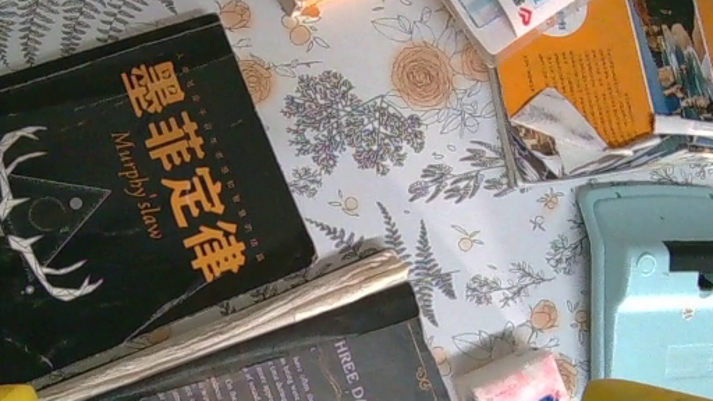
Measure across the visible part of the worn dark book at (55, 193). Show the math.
Real span ≈ 14.3 cm
Endpoints: (20, 73), (101, 349)
Apparent span = √((101 - 20)² + (349 - 73)²) = 288 px
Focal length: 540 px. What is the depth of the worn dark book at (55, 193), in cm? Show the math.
Depth = focal length × real span / apparent span = 540 × 14.3 / 288 = 26.8 cm
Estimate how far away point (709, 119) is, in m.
0.347
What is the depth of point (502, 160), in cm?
33.1
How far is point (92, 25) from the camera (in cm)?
29.3
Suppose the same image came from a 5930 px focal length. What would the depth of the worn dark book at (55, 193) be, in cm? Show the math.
Depth = focal length × real span / apparent span = 5930 × 14.3 / 288 = 294.4 cm
